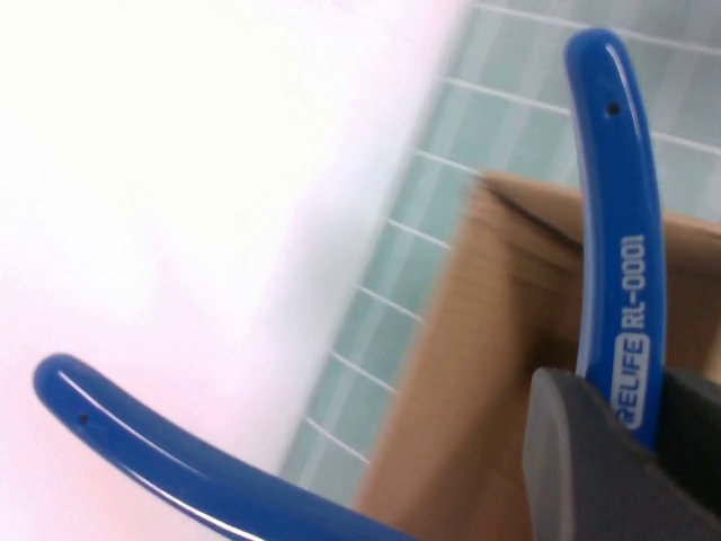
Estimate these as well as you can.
the depth at pixel (475, 426)?
Approximately 0.338 m
Is pixel (570, 462) nearer to the point the photo was taken from than the blue-handled pliers near (616, 215)? Yes or no?
Yes
Give the depth of pixel (607, 127) relative to the camera.
Approximately 0.100 m
